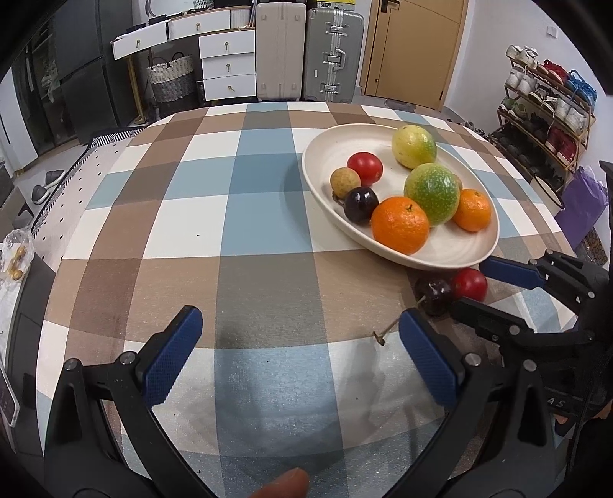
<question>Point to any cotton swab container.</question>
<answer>no cotton swab container in this image</answer>
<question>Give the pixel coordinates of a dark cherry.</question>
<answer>435,293</answer>
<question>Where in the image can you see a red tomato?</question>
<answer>469,284</answer>
